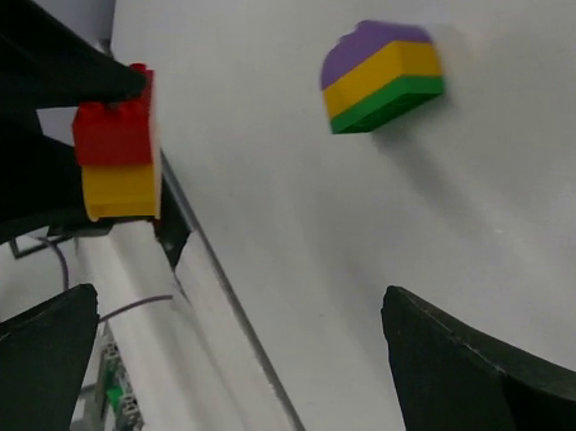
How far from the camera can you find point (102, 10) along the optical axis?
2.439 feet

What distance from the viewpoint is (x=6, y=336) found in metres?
0.096

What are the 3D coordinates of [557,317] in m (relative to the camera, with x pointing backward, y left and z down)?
(-0.245, -0.129, 0.049)

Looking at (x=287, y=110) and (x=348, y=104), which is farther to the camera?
(x=287, y=110)

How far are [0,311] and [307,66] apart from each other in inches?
100.47

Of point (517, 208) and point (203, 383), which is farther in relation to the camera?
point (203, 383)

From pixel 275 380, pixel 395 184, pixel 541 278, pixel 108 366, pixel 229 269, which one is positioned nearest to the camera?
pixel 541 278

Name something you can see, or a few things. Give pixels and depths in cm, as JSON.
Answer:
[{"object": "stacked purple-yellow-green block", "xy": [382, 76], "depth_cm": 27.3}]

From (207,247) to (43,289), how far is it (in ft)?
7.473

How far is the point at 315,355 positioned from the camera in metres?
0.416

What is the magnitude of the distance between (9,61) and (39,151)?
0.264 ft

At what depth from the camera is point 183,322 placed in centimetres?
66.6

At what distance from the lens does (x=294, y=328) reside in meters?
0.436

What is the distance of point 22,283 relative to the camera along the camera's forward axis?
2.487 m

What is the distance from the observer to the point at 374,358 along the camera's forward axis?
0.357m

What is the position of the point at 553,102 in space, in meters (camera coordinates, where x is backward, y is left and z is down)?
(-0.234, -0.120, -0.051)

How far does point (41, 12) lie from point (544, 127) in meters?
0.233

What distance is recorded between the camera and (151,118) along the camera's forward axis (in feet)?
0.697
